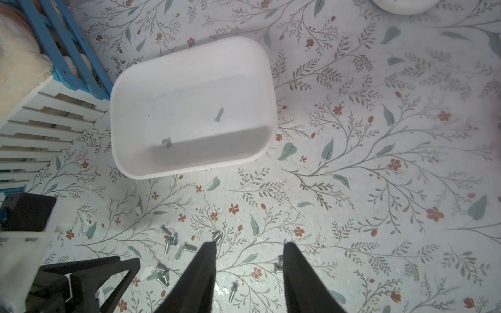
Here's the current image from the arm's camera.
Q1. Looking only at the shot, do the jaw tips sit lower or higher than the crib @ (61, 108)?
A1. lower

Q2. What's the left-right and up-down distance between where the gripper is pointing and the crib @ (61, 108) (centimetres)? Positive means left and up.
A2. (30.8, 2.2)

